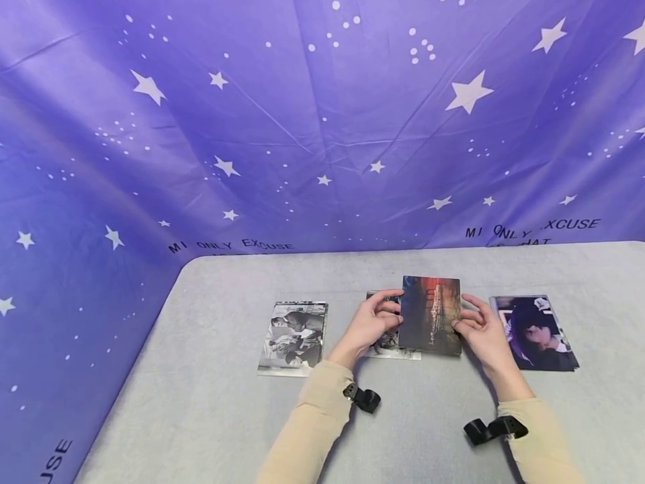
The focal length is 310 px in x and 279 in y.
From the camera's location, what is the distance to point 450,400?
0.451m

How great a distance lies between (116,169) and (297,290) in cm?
37.3

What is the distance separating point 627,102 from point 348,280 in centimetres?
52.6

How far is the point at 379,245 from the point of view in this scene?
0.635 m

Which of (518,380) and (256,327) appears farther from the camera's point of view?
(256,327)

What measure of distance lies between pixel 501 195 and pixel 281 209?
393 mm

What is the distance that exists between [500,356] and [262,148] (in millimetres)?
448

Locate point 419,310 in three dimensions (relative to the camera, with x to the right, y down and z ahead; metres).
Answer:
(0.165, 0.130, 0.518)

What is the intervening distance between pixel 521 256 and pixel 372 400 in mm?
425

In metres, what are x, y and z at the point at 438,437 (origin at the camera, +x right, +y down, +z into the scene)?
(0.163, 0.305, 0.423)

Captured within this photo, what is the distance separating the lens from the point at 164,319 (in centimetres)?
65.5

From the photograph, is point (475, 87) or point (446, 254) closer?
point (475, 87)

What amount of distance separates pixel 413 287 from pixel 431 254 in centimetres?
13.4

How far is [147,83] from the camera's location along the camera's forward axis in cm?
42.2

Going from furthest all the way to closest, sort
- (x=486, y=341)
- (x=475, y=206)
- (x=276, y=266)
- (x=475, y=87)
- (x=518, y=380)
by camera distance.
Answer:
(x=276, y=266) → (x=475, y=206) → (x=486, y=341) → (x=518, y=380) → (x=475, y=87)

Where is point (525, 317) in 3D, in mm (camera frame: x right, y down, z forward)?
(355, 146, 507)

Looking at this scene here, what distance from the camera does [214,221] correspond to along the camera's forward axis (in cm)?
63.9

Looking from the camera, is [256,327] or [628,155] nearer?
[628,155]

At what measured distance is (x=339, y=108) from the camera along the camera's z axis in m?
0.366

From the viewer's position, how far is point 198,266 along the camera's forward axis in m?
0.751

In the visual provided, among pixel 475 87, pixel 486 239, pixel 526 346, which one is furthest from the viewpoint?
pixel 486 239

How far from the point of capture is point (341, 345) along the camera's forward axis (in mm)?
447

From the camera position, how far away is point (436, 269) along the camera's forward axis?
0.615 metres
